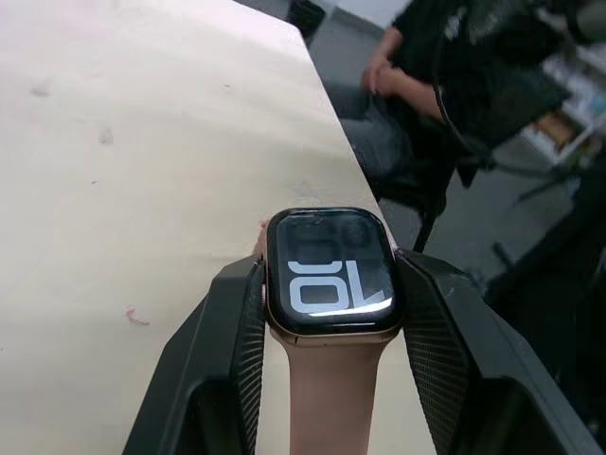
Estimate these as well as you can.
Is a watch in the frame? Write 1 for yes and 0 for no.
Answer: 1
